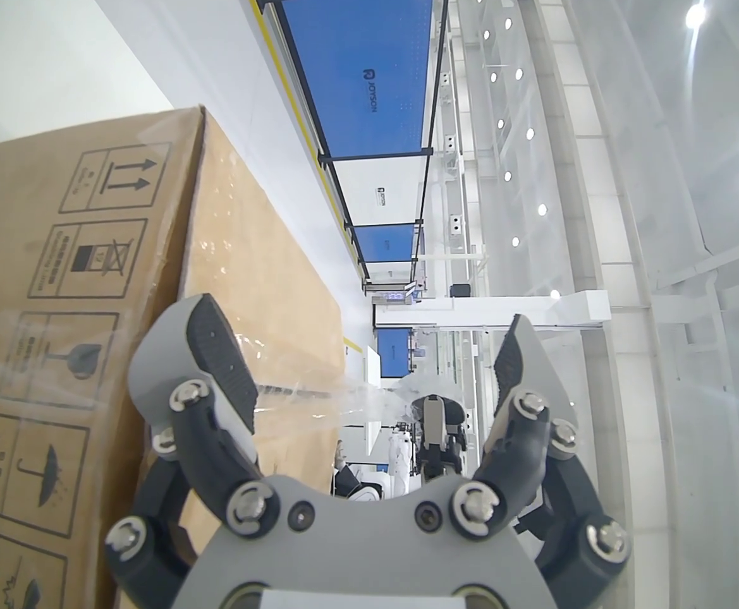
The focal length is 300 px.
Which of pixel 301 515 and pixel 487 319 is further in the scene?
pixel 487 319

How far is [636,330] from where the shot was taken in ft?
17.741

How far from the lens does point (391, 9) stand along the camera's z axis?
1748 millimetres

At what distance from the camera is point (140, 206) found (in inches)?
5.00

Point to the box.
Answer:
[80,274]

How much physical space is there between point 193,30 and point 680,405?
6.835m

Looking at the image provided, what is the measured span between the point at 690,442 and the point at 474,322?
160.98 inches

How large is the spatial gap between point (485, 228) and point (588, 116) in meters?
3.182

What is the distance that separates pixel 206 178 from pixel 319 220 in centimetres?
308.2

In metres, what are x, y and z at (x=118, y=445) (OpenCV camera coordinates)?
(-0.093, 0.052, 0.106)

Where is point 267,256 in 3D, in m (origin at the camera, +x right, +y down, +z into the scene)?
(-0.067, -0.032, 0.198)

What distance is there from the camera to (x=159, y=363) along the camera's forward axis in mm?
82

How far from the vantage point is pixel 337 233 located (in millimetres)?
3859

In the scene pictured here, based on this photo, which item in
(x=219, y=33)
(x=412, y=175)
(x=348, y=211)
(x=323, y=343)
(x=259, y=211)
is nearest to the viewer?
(x=259, y=211)

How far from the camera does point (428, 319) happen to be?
7.141m

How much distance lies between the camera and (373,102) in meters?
2.391

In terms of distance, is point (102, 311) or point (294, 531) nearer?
point (294, 531)

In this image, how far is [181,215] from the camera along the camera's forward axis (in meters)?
0.129
